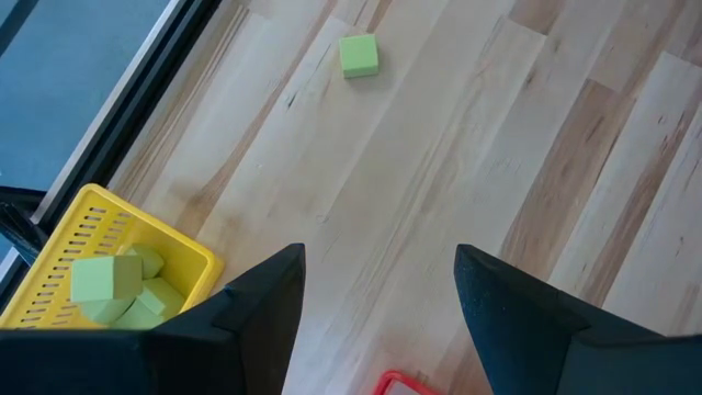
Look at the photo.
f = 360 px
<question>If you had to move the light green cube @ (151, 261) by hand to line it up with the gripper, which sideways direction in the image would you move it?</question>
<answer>right</answer>
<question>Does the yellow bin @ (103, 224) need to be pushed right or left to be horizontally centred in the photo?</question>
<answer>right</answer>
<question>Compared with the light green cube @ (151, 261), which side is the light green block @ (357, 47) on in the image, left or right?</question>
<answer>right</answer>
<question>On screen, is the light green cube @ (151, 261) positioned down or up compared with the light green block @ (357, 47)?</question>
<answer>down</answer>
